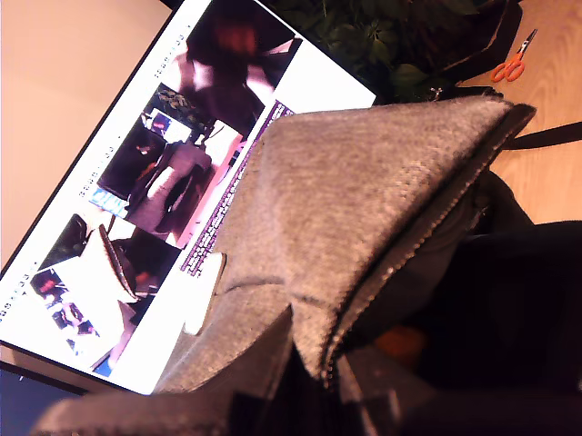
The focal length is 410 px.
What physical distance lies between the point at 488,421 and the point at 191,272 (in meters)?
0.527

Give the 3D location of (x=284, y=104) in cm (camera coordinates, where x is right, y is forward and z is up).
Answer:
(-1.9, 59.9, 17.4)

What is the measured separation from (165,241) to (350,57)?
0.407 meters

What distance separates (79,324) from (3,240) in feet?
0.479

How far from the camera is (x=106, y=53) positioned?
22.45 inches

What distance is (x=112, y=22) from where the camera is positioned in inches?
22.60

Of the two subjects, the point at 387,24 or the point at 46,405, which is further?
the point at 387,24

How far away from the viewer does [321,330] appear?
9.4cm

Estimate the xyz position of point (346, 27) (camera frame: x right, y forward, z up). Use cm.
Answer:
(7.5, 63.4, 30.0)

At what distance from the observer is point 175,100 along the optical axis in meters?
0.539

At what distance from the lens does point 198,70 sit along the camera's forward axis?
55.0 cm

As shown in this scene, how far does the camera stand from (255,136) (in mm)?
583

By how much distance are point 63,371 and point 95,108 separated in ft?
1.120

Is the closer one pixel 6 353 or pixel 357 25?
pixel 6 353

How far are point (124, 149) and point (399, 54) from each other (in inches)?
18.21

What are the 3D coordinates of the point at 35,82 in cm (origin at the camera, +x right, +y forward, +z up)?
(-33.8, 53.3, 18.2)

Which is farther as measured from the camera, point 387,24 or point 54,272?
point 387,24

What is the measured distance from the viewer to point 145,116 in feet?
1.725

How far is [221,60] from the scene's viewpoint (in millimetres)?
561

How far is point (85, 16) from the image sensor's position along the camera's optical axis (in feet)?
1.836

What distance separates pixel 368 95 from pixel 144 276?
17.06 inches
